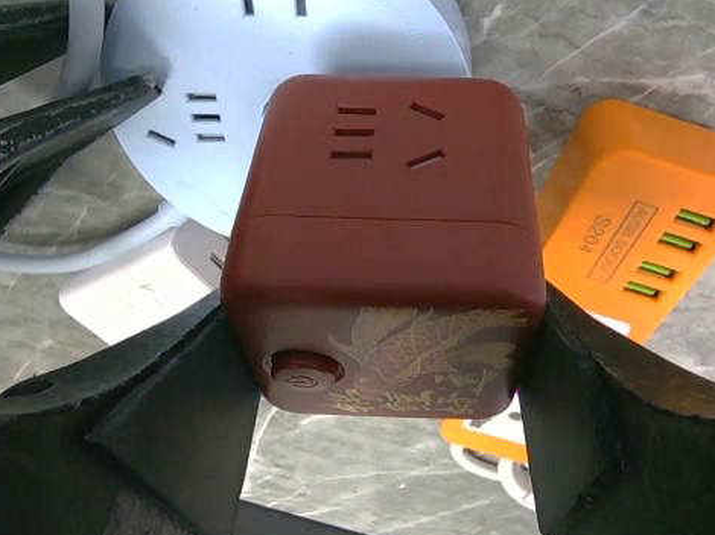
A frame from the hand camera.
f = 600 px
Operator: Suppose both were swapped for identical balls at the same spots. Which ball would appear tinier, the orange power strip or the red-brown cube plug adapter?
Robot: the orange power strip
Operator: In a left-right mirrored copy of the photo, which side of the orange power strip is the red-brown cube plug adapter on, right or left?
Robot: right
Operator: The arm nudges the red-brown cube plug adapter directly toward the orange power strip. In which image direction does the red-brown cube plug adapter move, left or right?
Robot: right
